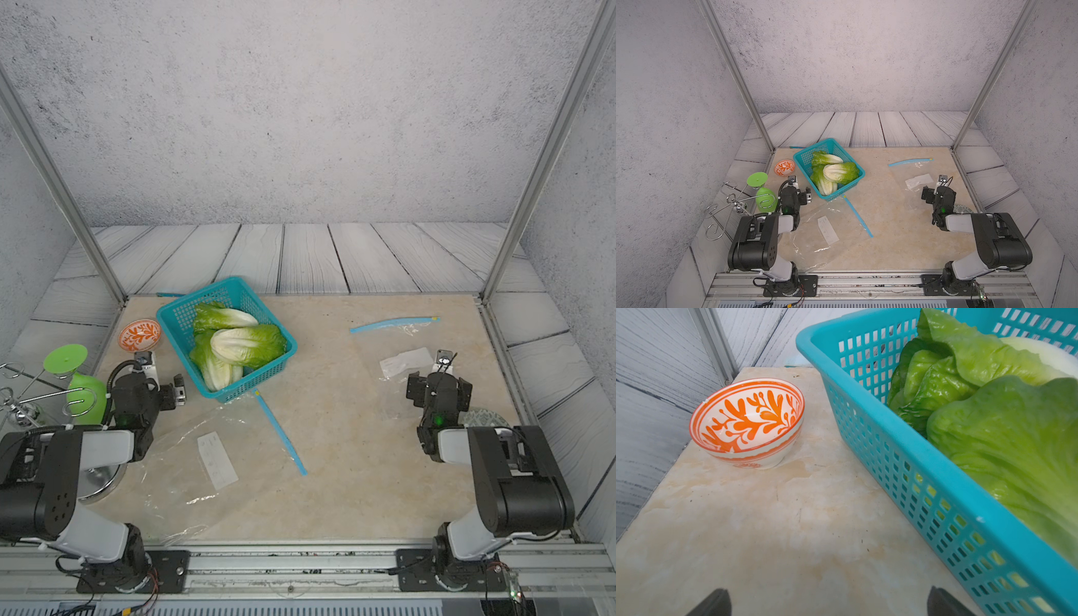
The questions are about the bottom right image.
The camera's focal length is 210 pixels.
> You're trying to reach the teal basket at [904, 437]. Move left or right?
Should be right.
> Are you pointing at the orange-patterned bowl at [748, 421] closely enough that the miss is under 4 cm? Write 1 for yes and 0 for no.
0
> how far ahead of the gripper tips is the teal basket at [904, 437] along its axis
Something like 4 cm.
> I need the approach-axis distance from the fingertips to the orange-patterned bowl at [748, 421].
About 19 cm, forward only.
